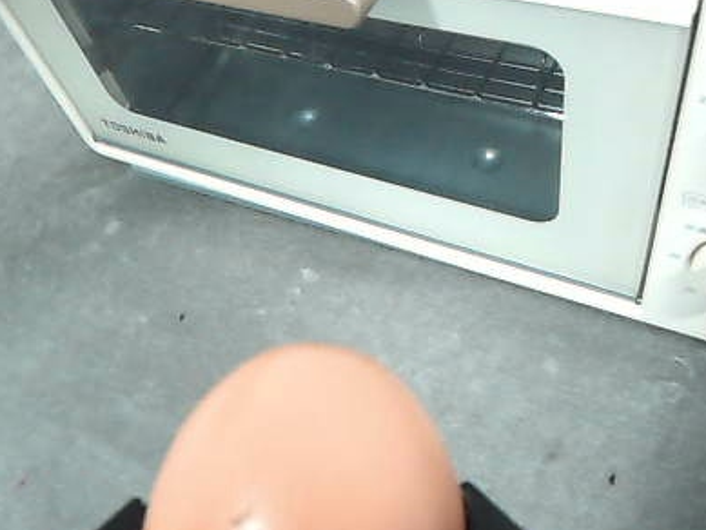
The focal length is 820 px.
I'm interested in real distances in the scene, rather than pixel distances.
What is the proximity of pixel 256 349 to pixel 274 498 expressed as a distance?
30.9 cm

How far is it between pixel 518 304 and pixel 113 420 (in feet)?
0.655

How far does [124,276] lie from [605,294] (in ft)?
0.798

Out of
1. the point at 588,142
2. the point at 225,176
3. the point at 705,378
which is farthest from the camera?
the point at 225,176

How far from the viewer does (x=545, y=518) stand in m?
0.326

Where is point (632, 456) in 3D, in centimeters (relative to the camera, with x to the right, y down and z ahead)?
(11.2, 7.7, 33.4)

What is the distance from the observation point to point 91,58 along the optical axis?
39.4cm

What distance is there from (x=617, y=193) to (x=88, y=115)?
10.81 inches

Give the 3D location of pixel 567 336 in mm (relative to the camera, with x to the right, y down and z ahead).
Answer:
(95, 32, 369)

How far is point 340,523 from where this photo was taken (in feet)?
0.285

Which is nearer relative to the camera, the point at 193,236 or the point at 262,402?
the point at 262,402

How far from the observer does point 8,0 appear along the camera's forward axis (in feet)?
1.214

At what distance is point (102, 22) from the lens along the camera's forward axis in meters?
0.396

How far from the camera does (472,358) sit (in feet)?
1.216

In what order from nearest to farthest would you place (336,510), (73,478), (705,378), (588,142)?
(336,510), (588,142), (705,378), (73,478)

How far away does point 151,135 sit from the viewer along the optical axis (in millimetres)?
417

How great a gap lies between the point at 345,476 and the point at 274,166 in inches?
11.93

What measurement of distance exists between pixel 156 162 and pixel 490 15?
0.773 ft

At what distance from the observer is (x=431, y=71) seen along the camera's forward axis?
0.436m

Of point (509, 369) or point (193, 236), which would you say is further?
point (193, 236)

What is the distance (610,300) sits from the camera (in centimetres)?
33.8

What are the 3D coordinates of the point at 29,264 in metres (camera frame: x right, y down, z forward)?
(-0.181, -0.001, 0.450)
